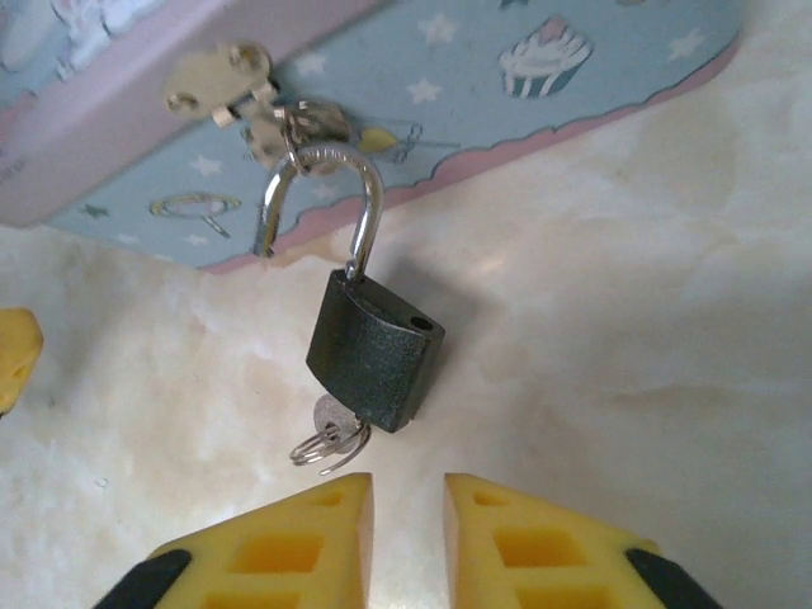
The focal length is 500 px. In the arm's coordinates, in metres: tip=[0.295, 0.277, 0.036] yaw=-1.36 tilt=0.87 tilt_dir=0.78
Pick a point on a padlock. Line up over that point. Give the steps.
Padlock: at (374, 354)
Spot straight below the gripper: (470, 486)
Offset right in the image ≈ -0.014 m
Offset up in the image ≈ 0.030 m
Image right, in the arm's axes = (cos(yaw), sin(yaw)) = (cos(-1.36), sin(-1.36)) = (0.209, -0.978)
Image up, in the arm's axes = (-sin(yaw), cos(yaw)) = (0.978, 0.209)
Move = offset right · image right + offset up · image up = -0.014 · (0.209, -0.978) + 0.030 · (0.978, 0.209) = (0.026, 0.020) m
Target = tip + move = (0.295, 0.277) + (0.026, 0.020) = (0.321, 0.297) m
Distance to move = √(0.026² + 0.020²) = 0.033 m
Lined up before the move (within 0.02 m)? 0.033 ≥ 0.02, so no
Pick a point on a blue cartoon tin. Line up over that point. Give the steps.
Blue cartoon tin: at (508, 78)
Spot straight below the gripper: (470, 486)
Offset right in the image ≈ 0.025 m
Offset up in the image ≈ 0.079 m
Image right, in the arm's axes = (cos(yaw), sin(yaw)) = (cos(-1.36), sin(-1.36)) = (0.209, -0.978)
Image up, in the arm's axes = (-sin(yaw), cos(yaw)) = (0.978, 0.209)
Move = offset right · image right + offset up · image up = 0.025 · (0.209, -0.978) + 0.079 · (0.978, 0.209) = (0.082, -0.008) m
Target = tip + move = (0.295, 0.277) + (0.082, -0.008) = (0.377, 0.269) m
Distance to move = √(0.082² + (-0.008)²) = 0.082 m
Lined up before the move (within 0.02 m)? 0.082 ≥ 0.02, so no
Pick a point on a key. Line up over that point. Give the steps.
Key: at (331, 425)
Spot straight below the gripper: (470, 486)
Offset right in the image ≈ -0.042 m
Offset up in the image ≈ 0.015 m
Image right, in the arm's axes = (cos(yaw), sin(yaw)) = (cos(-1.36), sin(-1.36)) = (0.209, -0.978)
Image up, in the arm's axes = (-sin(yaw), cos(yaw)) = (0.978, 0.209)
Move = offset right · image right + offset up · image up = -0.042 · (0.209, -0.978) + 0.015 · (0.978, 0.209) = (0.006, 0.044) m
Target = tip + move = (0.295, 0.277) + (0.006, 0.044) = (0.301, 0.321) m
Distance to move = √(0.006² + 0.044²) = 0.044 m
Lined up before the move (within 0.02 m)? 0.044 ≥ 0.02, so no
